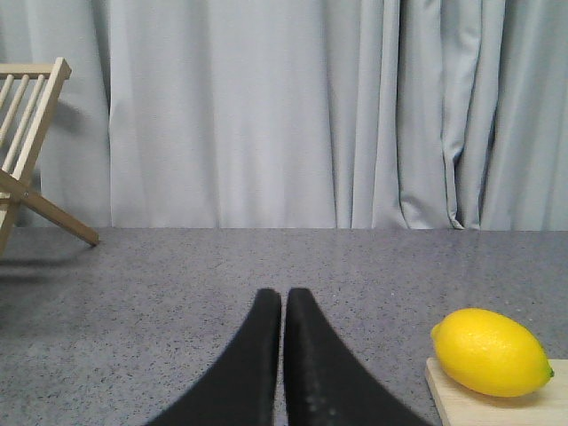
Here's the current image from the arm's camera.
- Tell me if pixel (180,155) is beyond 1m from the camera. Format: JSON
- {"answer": false}
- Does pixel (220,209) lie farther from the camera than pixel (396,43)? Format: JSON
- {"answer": true}
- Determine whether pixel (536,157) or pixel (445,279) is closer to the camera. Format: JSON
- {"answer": "pixel (445,279)"}
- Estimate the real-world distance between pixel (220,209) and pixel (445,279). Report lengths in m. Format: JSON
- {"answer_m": 0.365}
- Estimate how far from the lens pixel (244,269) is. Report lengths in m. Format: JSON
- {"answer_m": 0.603}
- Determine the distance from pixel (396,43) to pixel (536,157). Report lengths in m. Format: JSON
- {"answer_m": 0.299}
